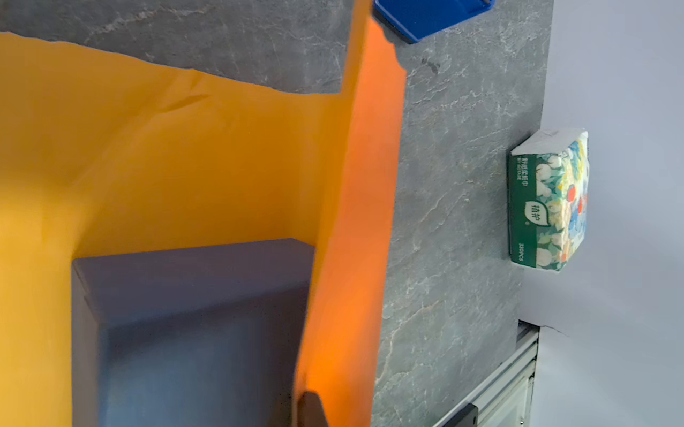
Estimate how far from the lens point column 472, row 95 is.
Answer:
Roughly 382 mm.
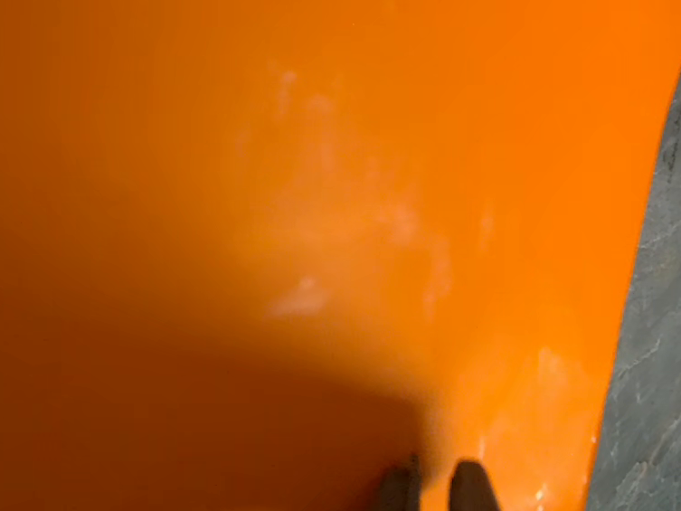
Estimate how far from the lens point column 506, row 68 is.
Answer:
Roughly 78 mm.
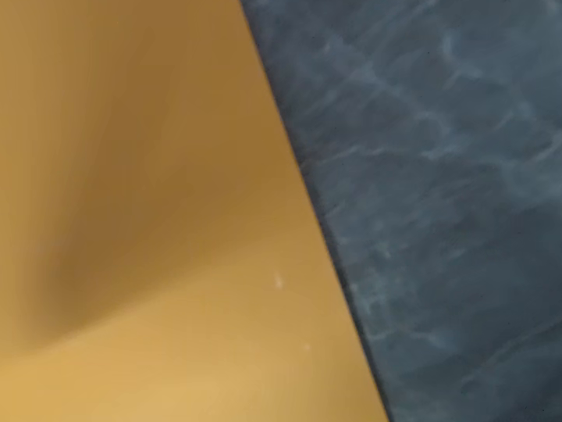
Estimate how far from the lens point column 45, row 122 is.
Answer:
Roughly 89 mm.
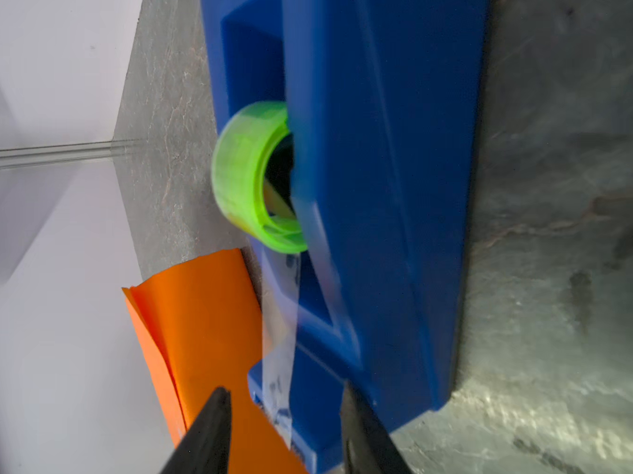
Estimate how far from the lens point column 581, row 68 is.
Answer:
Roughly 86 mm.
